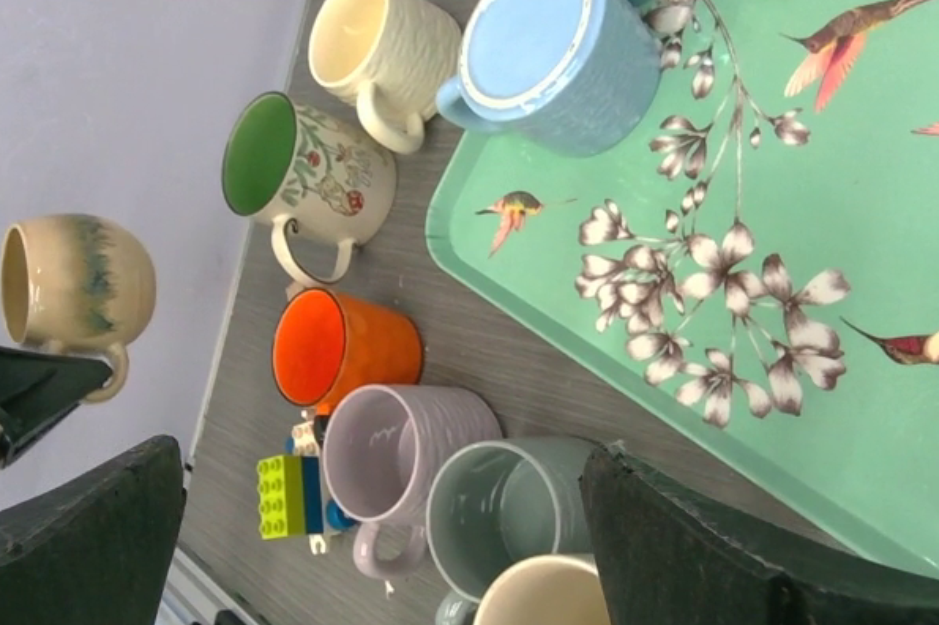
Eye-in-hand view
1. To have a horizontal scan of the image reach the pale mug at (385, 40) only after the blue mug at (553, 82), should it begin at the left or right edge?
Right
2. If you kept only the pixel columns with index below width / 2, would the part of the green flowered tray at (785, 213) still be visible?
No
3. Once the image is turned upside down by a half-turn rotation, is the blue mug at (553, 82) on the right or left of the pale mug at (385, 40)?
Left
